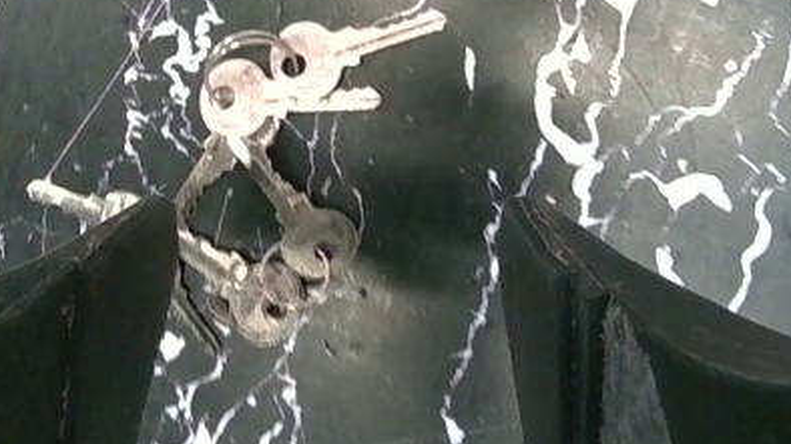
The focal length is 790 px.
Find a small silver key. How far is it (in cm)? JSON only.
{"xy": [241, 95], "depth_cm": 19.5}
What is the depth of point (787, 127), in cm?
18.6
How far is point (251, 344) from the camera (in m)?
0.21
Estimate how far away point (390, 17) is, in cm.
19.4
